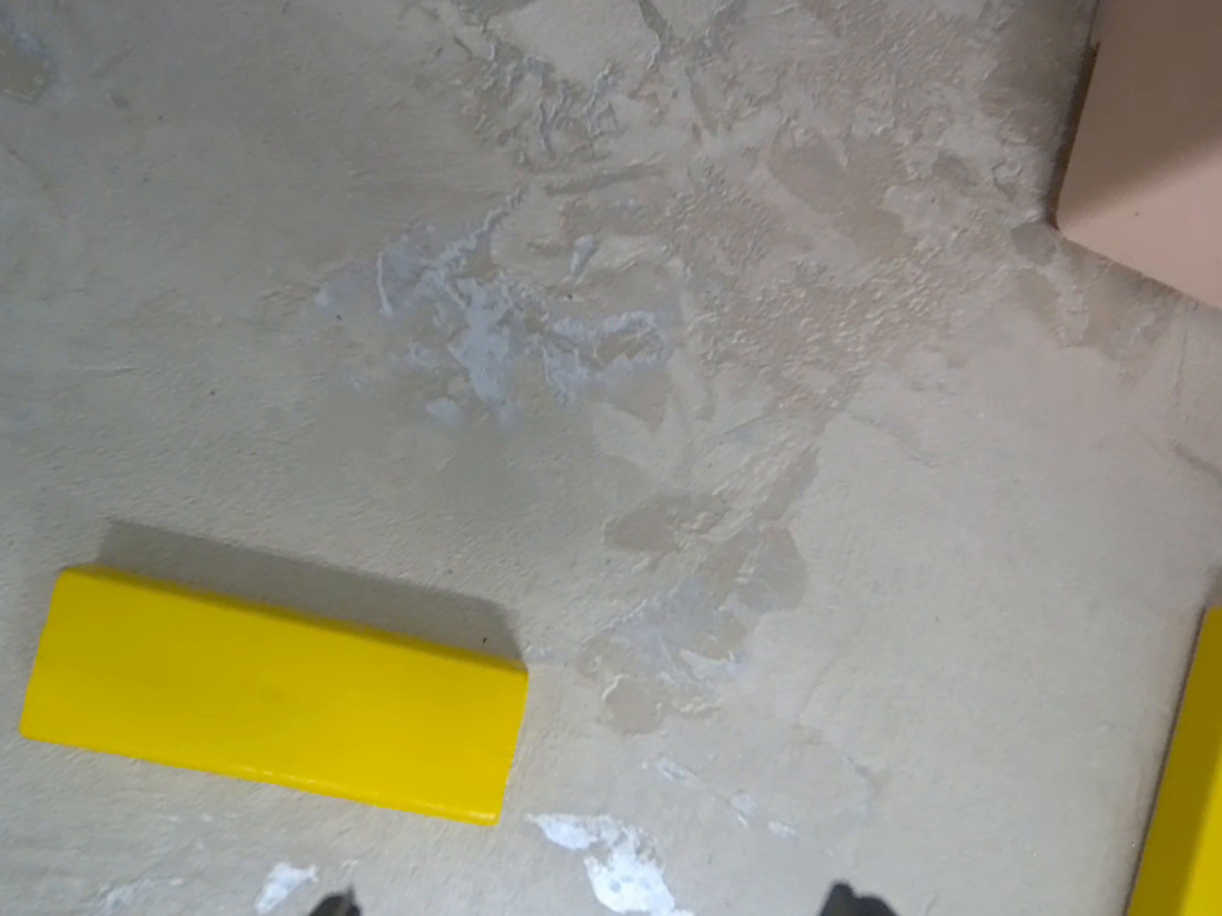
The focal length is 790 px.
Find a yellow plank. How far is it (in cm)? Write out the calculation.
Pixel: (173, 675)
Opposite edges: (38, 646), (513, 748)
Size in the image = √((513 − 38)² + (748 − 646)²) = 486 px
Real size ≈ 8.9 cm
Depth = focal length × real size ÷ size in the image = 790 × 8.9 ÷ 486 = 14.5 cm
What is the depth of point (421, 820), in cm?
17.0
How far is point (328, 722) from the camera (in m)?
0.154
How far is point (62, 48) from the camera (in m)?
0.165
